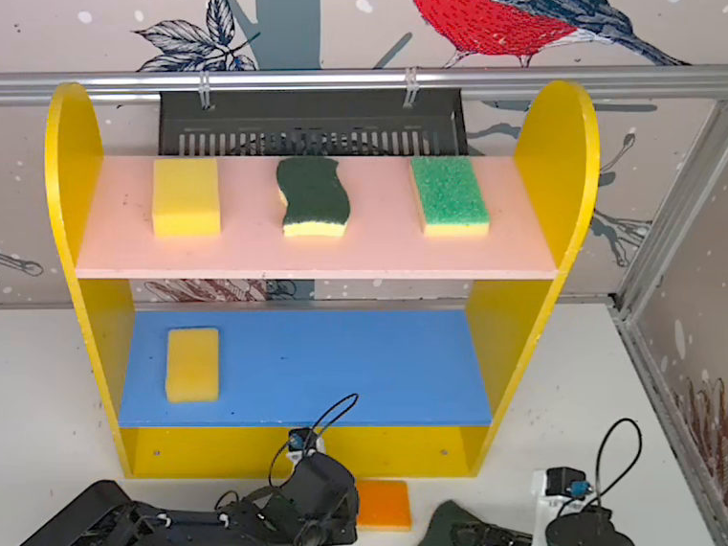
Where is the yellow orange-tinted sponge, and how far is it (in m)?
(191, 353), 0.946 m
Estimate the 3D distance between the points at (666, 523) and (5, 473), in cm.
94.2
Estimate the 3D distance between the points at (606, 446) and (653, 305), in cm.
80.2
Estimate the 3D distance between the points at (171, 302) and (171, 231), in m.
0.544
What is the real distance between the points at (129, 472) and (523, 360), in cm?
55.7
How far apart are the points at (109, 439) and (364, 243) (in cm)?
43.8
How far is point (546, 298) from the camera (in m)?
0.732
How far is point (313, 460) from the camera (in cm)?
75.9
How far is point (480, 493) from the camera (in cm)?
99.5
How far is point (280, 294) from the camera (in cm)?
126.7
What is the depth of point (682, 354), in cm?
112.1
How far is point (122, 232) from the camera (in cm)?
73.5
